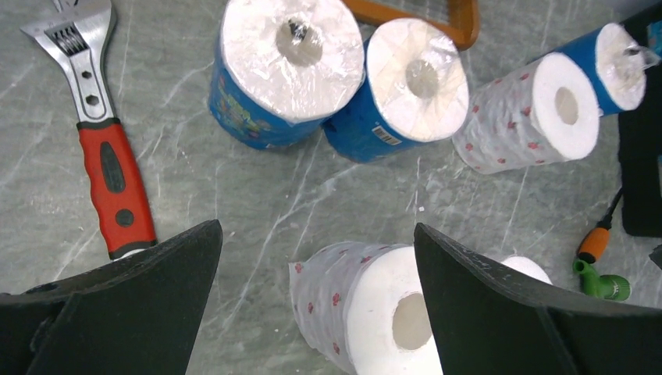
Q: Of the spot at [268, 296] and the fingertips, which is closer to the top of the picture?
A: The fingertips.
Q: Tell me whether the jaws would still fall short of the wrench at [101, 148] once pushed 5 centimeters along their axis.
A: Yes.
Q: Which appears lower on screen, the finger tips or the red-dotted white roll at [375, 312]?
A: The red-dotted white roll at [375, 312].
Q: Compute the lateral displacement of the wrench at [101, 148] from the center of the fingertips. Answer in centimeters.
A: 17.1 to the left
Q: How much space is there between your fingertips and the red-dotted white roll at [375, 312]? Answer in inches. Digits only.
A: 4.3
